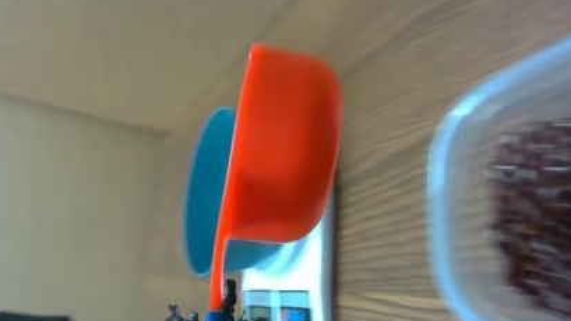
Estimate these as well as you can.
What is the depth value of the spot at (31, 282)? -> Roughly 1030 mm.
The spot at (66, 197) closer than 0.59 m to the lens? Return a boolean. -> False
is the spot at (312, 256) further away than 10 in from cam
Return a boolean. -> True
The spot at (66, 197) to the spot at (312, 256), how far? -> Close to 899 mm.
